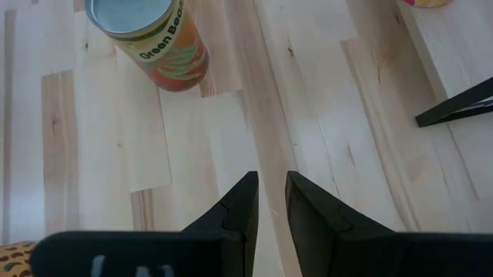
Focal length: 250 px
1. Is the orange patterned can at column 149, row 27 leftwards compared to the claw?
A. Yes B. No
A
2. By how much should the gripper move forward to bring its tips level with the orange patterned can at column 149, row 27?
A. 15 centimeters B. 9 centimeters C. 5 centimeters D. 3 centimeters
B
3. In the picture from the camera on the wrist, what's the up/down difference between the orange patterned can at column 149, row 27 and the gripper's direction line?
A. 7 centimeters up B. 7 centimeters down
A
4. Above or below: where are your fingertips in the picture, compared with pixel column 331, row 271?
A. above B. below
A
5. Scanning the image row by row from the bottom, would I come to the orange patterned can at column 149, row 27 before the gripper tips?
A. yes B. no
B
